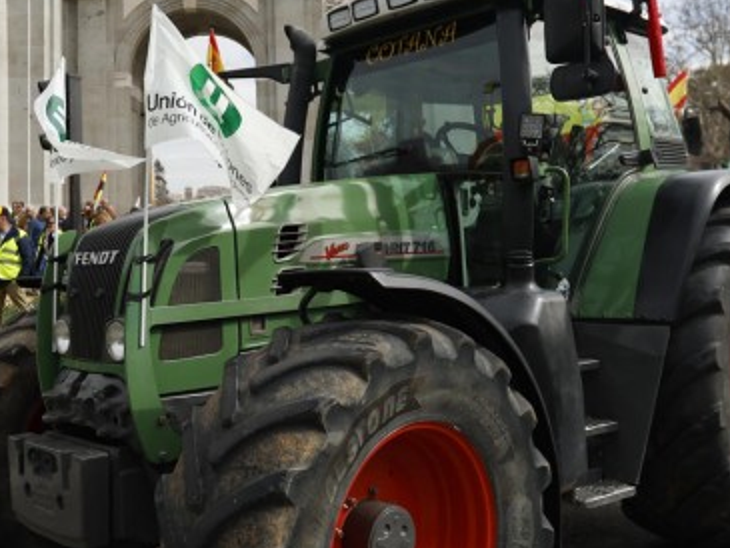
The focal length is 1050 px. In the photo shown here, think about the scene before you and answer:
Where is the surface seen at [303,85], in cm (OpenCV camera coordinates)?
(-30, -92, 508)

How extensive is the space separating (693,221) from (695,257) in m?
0.15

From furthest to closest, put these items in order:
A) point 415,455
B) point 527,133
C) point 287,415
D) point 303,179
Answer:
point 303,179 → point 527,133 → point 415,455 → point 287,415

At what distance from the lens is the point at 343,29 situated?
4861mm

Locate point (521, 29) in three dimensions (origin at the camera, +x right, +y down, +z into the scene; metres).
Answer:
(0.61, -0.97, 4.24)

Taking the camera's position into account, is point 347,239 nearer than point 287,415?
No

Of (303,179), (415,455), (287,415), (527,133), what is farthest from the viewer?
(303,179)

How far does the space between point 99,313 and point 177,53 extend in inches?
37.3

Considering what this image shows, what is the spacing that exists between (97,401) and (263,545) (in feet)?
3.68

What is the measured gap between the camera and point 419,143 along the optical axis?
15.1ft

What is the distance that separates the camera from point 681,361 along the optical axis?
454 cm

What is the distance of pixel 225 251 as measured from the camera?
3.52m

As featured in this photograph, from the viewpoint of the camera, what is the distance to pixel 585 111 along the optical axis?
16.1 ft

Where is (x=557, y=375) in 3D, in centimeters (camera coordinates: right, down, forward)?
(67, 35, 386)

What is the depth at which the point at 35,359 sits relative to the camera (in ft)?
13.5

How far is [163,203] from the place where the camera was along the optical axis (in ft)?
12.6

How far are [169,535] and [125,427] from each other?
2.56ft

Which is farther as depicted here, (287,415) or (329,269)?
(329,269)

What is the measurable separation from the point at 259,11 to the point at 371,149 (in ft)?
81.1

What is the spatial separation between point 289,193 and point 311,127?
1428 mm

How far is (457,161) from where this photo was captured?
4.48 m

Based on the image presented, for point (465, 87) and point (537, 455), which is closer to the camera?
point (537, 455)

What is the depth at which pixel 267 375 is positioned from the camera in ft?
9.49
